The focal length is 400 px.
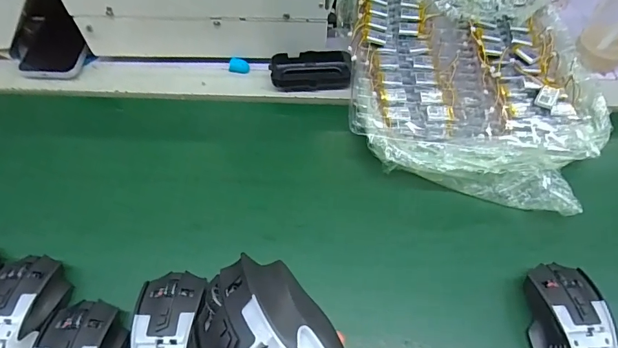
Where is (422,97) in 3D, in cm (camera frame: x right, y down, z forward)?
(13.7, -9.2, 47.8)

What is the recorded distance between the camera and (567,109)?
1.550 feet

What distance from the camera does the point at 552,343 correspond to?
36.2 cm

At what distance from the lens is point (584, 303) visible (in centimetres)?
36.4

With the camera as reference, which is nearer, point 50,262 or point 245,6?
point 50,262

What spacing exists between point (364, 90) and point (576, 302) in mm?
304

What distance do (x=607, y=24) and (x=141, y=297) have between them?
0.658m

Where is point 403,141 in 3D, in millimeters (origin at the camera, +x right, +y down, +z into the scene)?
(107, -36, 450)

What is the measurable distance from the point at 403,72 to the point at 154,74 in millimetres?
334

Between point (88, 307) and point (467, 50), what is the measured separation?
527 millimetres

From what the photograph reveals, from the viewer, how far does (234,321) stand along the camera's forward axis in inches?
8.71

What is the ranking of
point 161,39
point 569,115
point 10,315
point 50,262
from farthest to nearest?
point 161,39
point 569,115
point 50,262
point 10,315

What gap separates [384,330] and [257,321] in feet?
0.683

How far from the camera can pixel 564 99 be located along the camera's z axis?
1.579ft

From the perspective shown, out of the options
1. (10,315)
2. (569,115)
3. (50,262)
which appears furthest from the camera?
(569,115)

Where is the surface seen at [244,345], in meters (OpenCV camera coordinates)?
(-0.034, 0.092, 0.213)

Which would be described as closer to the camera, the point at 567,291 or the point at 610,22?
the point at 567,291

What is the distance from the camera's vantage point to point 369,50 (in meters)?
0.517

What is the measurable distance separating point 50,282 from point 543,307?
18.51 inches

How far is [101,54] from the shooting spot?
0.537 meters

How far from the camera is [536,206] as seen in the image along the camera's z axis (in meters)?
0.442

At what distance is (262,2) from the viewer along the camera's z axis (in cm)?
47.7

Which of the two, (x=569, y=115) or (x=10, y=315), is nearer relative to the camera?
(x=10, y=315)
